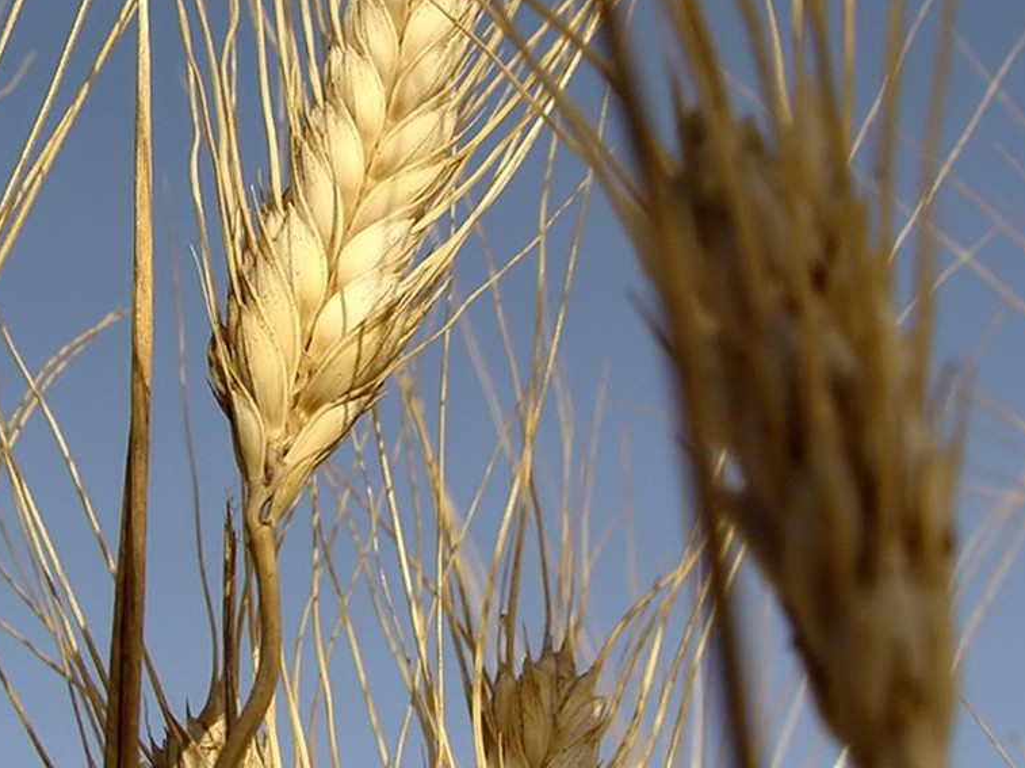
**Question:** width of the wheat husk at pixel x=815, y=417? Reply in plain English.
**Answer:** The width of the wheat husk at pixel x=815, y=417 is 2.0 cm.

